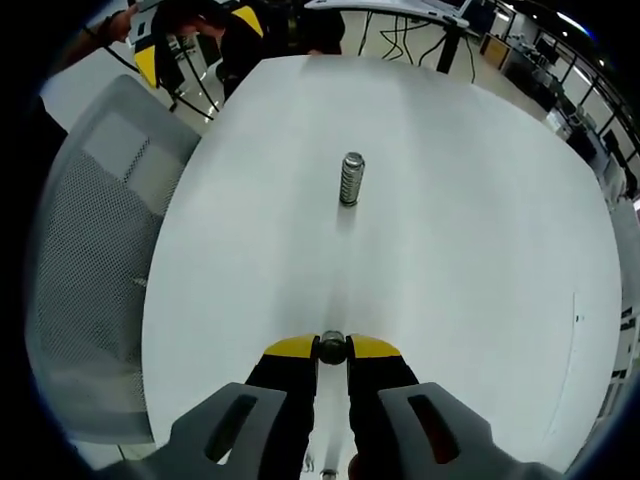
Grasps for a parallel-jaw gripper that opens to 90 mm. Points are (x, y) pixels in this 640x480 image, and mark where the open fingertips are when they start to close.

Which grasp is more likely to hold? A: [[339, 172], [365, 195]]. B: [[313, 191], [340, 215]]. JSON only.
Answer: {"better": "A", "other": "misses"}

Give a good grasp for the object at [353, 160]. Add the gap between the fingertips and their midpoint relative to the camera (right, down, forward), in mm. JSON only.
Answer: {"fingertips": [[326, 180], [375, 187]], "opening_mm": 38, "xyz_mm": [18, -47, 159]}

